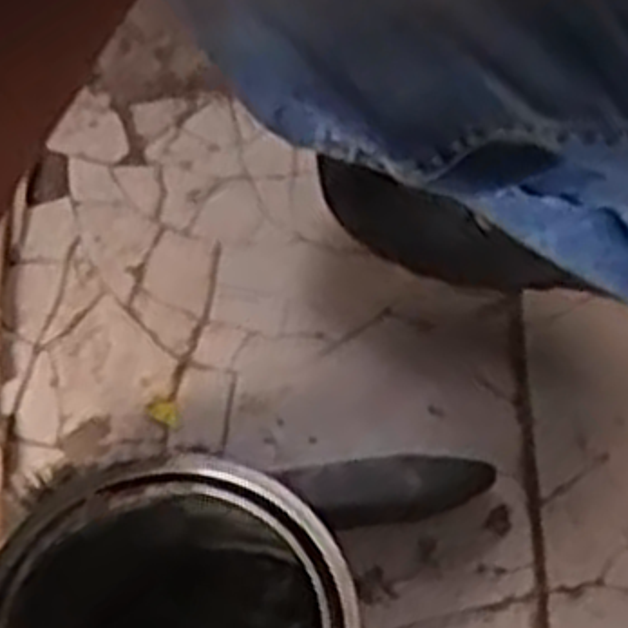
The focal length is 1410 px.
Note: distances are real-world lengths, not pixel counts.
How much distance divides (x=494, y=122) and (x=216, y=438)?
0.342m

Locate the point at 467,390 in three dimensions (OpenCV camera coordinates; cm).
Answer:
(7.9, 3.9, 72.6)

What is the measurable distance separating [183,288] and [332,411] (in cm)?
11.6

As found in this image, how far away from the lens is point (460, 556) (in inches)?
27.15

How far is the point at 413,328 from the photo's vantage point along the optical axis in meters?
0.749

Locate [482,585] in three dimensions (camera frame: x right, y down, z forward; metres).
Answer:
(0.082, 0.133, 0.682)

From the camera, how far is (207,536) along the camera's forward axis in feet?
2.220

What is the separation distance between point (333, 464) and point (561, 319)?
140 millimetres

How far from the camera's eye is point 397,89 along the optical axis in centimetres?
41.4

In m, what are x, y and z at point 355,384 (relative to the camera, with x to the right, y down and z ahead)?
(0.022, 0.037, 0.735)

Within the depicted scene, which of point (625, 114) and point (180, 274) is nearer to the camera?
point (625, 114)

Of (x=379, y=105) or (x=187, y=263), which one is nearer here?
(x=379, y=105)

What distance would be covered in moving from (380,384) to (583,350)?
0.348 ft

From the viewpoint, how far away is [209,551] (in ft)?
2.221

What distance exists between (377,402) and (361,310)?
5.4cm

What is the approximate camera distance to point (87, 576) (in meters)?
0.674

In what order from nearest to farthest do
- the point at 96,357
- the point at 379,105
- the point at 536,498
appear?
the point at 379,105, the point at 536,498, the point at 96,357

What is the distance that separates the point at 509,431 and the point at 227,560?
15.7 cm

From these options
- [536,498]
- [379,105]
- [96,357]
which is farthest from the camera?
[96,357]

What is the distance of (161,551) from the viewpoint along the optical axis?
2.225 ft

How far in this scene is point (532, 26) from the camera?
0.400 meters

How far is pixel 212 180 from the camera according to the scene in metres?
0.807
